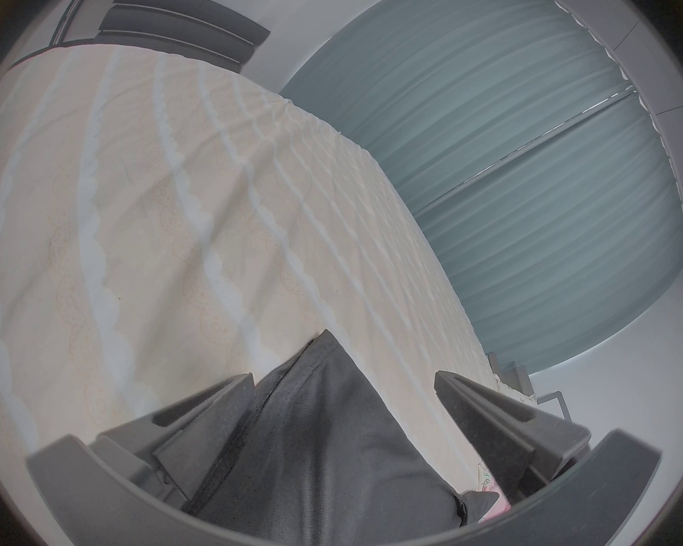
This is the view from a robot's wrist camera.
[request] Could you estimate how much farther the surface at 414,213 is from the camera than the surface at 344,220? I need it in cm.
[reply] Roughly 97.7 centimetres.
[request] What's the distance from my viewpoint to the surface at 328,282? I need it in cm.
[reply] Roughly 21.1 centimetres.
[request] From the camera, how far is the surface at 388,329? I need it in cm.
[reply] Roughly 26.1 centimetres.
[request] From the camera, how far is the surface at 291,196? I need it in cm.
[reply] Roughly 23.3 centimetres.
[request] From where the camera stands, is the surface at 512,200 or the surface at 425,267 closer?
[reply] The surface at 425,267.
